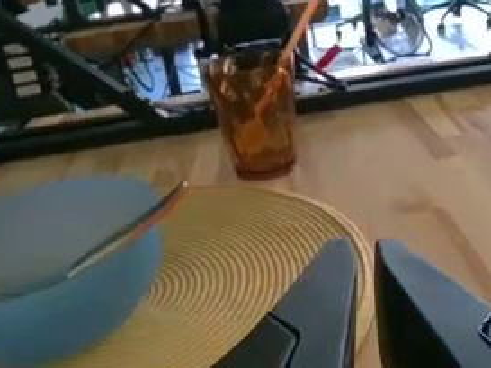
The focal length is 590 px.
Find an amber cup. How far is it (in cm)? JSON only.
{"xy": [247, 81], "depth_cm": 52.9}
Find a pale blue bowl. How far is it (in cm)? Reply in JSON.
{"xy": [11, 239], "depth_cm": 43.2}
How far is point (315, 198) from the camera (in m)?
0.522
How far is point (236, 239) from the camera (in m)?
0.467
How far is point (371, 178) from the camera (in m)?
0.547
